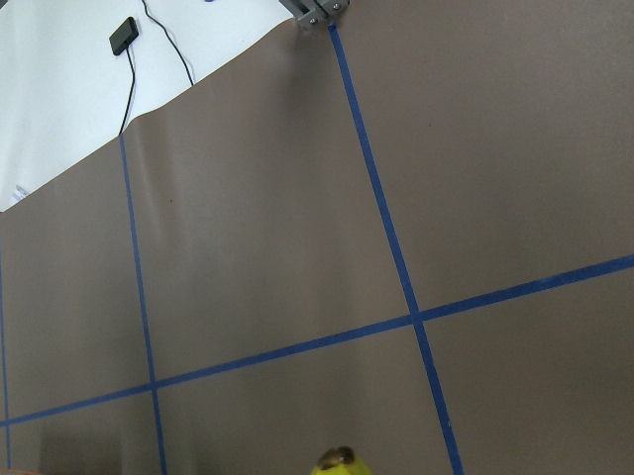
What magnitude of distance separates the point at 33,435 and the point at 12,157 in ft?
2.349

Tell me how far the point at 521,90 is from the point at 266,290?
1.164ft

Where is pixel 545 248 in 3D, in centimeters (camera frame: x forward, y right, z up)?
(41.3, 20.6, -1.2)

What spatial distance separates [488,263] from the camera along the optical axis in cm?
43.6

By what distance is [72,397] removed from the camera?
0.742m

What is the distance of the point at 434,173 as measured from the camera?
18.62 inches

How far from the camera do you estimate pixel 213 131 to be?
2.113 ft

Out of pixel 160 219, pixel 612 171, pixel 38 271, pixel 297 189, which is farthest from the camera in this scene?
pixel 38 271

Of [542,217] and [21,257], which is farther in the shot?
[21,257]

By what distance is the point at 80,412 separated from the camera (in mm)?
727

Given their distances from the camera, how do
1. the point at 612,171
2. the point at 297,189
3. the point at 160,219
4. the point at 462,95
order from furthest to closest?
the point at 160,219 → the point at 297,189 → the point at 462,95 → the point at 612,171

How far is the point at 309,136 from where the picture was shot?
559 millimetres

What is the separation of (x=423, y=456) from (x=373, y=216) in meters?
0.248

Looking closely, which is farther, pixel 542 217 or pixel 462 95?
pixel 462 95

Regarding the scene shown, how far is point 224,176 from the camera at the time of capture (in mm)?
623

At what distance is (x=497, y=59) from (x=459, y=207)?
15.1cm

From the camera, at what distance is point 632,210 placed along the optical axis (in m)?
0.382

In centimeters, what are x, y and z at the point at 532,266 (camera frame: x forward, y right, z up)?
(41.6, 19.6, -2.8)

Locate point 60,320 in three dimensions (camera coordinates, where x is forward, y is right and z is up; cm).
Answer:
(78.3, -44.0, -14.5)

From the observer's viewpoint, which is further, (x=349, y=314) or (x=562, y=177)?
(x=349, y=314)

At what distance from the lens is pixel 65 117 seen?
104.6cm

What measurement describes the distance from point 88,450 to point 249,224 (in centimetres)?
45.5

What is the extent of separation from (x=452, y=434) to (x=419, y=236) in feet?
0.640
